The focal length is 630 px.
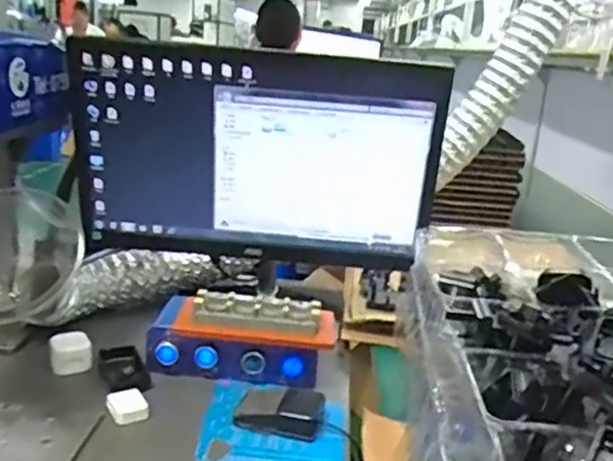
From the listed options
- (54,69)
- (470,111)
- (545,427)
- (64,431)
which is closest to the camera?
(545,427)

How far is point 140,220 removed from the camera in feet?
2.97

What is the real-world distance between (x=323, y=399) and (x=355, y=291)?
256mm

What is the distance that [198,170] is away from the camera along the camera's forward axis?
89.7 cm

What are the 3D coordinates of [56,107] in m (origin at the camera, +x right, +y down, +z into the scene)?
(-0.319, -0.157, 0.809)

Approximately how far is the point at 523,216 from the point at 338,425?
2.24 meters

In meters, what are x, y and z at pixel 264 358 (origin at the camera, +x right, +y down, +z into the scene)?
(-0.053, 0.163, 0.806)

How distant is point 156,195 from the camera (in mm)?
892

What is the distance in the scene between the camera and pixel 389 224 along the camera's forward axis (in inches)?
33.64

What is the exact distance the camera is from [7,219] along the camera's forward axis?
885mm

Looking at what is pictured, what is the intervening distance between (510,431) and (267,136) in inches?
20.86

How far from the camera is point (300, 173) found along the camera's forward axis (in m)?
0.85

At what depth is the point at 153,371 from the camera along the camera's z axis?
796mm

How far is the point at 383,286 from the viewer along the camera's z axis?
979mm

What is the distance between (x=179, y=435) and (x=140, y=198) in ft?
1.14

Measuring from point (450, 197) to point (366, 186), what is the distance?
71.2 centimetres

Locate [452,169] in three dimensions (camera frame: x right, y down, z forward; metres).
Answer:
(0.259, -0.107, 1.123)

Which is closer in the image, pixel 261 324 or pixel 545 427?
pixel 545 427

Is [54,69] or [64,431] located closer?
[64,431]

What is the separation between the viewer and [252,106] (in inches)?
30.63

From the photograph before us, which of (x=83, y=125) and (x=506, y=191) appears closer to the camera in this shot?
(x=83, y=125)

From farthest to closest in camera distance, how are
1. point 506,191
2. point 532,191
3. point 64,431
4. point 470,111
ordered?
point 532,191, point 506,191, point 470,111, point 64,431

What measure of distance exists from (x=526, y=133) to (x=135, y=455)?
233.9 cm
